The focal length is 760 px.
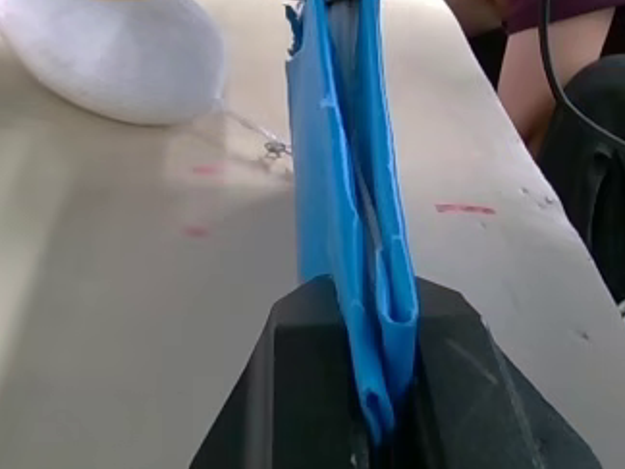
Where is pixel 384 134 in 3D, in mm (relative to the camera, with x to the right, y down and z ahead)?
(9, -13, 99)

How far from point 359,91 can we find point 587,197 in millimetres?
706

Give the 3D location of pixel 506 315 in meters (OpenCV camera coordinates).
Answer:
(0.053, 0.022, 0.210)

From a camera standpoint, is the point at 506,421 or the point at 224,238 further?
the point at 224,238

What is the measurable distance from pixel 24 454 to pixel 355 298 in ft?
0.311

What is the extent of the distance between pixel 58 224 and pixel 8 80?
0.305 ft

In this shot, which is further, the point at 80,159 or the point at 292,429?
the point at 80,159

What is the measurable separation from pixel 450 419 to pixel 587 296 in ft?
0.576

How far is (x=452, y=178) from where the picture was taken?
0.272 metres

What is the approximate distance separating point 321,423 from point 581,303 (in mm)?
175

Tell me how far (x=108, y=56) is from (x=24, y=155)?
43 millimetres

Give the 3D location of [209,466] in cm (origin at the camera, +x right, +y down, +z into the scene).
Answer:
(-0.9, 2.0, 6.4)

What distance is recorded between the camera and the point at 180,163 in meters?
0.243

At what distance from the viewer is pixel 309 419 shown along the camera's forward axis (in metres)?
0.064

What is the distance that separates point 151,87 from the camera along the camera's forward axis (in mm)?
249

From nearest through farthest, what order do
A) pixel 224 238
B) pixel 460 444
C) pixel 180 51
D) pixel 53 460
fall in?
1. pixel 460 444
2. pixel 53 460
3. pixel 224 238
4. pixel 180 51

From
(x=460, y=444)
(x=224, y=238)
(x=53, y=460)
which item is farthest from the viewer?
(x=224, y=238)

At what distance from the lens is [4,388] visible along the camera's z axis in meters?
0.153

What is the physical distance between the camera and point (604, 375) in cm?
19.8

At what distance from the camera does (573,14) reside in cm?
82.6

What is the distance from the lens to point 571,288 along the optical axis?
227 mm

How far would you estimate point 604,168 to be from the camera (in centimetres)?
75.9

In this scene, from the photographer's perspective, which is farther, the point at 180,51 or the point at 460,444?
the point at 180,51
